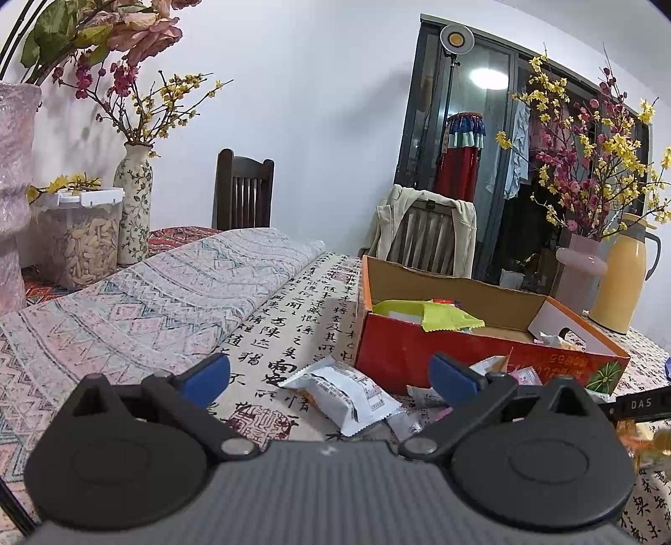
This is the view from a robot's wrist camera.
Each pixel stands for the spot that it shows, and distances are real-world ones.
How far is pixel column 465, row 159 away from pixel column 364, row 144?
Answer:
0.71 meters
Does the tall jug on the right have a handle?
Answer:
Yes, a dark one.
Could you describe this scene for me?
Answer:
A table covered with patterned cloths holds an open red box, scattered snack packets, a clear tub and vases of flowers. Wooden chairs stand behind it, and clothes hang near a dark-framed glass door. Part of a black gripper fills the foreground.
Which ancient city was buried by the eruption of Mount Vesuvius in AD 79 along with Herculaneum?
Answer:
Pompeii was buried by that eruption.
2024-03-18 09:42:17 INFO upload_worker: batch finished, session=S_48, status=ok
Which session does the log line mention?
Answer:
The session is S_48.
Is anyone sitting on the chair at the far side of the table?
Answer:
No, nobody is sitting there.
